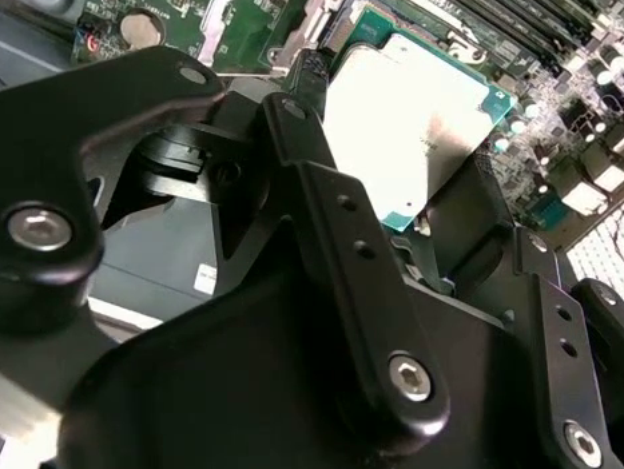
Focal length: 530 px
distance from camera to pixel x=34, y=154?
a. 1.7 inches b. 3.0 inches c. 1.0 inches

b

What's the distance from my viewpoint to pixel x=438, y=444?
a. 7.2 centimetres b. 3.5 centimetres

a

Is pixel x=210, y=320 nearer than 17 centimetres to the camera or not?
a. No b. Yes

b

